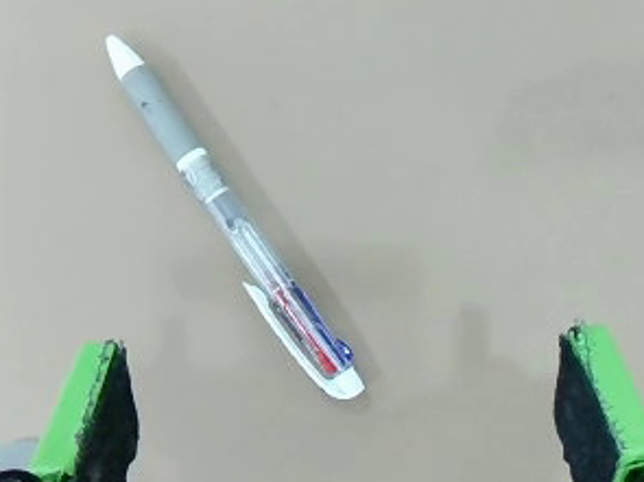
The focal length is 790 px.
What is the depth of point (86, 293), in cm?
25.5
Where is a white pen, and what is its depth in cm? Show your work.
Pixel: (232, 219)
Opposite edges: (105, 49), (353, 398)
Apparent span = √((353 - 105)² + (398 - 49)²) = 428 px
True span ≈ 13.8 cm
Depth = focal length × true span / apparent span = 790 × 13.8 / 428 = 25.5 cm
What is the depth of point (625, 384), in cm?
12.3
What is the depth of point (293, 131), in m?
0.251
